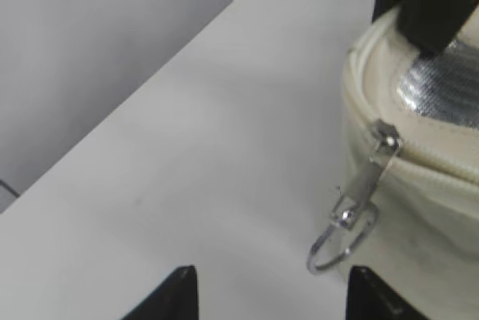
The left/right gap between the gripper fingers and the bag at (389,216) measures 47 mm right.
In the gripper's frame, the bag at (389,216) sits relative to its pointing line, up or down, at 7 mm up.
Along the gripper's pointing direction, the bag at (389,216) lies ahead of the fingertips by 45 mm.
